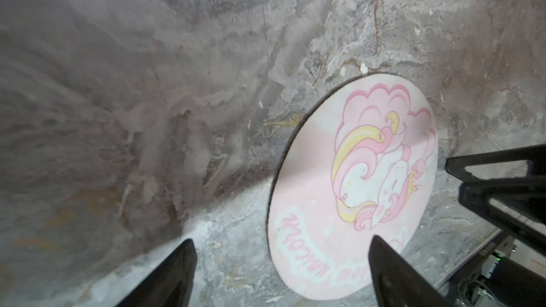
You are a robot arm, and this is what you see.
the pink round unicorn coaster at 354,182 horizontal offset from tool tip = 5.4 cm right
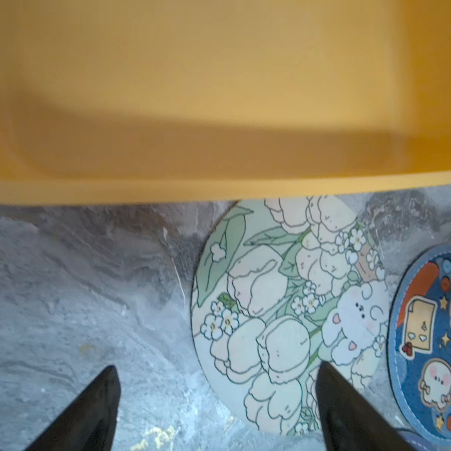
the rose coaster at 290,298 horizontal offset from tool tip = 5.6 cm right
